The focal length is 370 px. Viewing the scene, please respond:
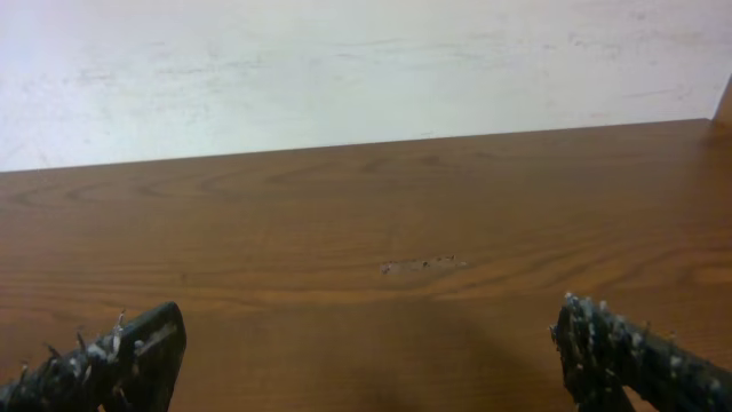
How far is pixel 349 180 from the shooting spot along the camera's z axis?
0.503 metres

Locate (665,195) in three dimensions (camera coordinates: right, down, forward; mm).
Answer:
(339, -10, 412)

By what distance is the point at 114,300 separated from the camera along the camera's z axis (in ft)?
1.138

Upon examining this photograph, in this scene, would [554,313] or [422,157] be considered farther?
[422,157]

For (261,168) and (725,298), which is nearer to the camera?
(725,298)

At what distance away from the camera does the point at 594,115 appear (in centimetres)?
55.0

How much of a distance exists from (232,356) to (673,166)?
1.775 ft

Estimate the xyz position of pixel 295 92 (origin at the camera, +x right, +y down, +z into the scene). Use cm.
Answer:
(-9.8, -16.4, 54.3)

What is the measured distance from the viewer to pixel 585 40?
1.624 feet

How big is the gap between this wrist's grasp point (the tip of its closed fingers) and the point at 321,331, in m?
0.215

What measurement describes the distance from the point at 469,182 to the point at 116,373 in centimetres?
44.3

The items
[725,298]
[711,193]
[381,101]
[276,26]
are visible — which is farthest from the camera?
[381,101]

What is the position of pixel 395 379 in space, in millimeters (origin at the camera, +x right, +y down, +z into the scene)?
(23, 121, 256)

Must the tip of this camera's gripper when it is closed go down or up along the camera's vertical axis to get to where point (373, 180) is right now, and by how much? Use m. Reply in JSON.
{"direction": "up", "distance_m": 0.067}

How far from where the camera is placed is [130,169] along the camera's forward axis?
0.595 metres

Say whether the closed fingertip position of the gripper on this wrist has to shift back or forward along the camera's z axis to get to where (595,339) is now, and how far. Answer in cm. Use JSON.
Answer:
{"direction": "back", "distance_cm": 1.8}

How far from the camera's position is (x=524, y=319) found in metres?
0.288

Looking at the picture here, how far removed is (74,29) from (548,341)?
2.222ft

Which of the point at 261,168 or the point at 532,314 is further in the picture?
the point at 261,168

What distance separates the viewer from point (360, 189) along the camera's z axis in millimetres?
480

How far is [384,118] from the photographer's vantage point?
56.0 cm

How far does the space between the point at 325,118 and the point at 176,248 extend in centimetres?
27.9

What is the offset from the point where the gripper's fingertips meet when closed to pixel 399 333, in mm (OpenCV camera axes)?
(29, 66, 193)

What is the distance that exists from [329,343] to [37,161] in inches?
25.13

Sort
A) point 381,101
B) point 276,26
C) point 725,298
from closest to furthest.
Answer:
point 725,298
point 276,26
point 381,101

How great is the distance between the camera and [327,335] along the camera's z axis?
0.957 feet

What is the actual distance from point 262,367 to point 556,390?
20.3 cm
